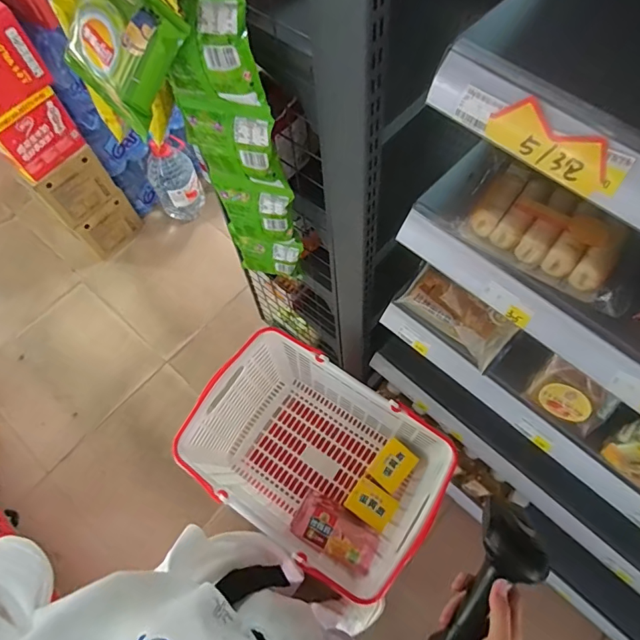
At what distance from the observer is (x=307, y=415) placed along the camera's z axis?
100.1 centimetres

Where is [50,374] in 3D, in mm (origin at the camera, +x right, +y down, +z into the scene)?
(-877, 179, 1497)

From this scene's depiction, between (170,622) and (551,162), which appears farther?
(551,162)

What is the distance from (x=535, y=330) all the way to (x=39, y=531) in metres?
1.41

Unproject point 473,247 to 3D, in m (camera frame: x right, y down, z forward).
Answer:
(0.174, -0.082, 0.521)

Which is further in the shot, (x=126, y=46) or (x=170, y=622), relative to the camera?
(x=126, y=46)

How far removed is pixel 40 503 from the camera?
132.2 centimetres

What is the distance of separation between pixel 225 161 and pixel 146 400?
108.2cm

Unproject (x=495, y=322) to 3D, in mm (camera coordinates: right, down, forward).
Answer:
(263, 4, 688)

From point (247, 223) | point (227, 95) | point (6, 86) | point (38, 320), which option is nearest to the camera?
point (227, 95)

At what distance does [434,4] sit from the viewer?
1.740 ft

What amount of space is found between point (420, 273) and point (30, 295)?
142.9cm

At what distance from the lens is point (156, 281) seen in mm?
1617

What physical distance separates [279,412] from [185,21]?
2.490ft

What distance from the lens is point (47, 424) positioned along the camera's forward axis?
142.3 centimetres

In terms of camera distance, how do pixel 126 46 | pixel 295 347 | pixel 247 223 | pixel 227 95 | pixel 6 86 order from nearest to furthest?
pixel 126 46 → pixel 227 95 → pixel 247 223 → pixel 295 347 → pixel 6 86

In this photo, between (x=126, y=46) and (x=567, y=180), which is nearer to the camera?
(x=567, y=180)

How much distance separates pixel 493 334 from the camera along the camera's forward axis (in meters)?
0.70

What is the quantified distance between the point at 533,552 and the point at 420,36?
59.1 cm

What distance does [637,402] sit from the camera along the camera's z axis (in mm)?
480

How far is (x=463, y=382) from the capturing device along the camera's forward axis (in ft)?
2.45

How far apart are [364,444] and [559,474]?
0.44 metres

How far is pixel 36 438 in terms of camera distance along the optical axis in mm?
1416
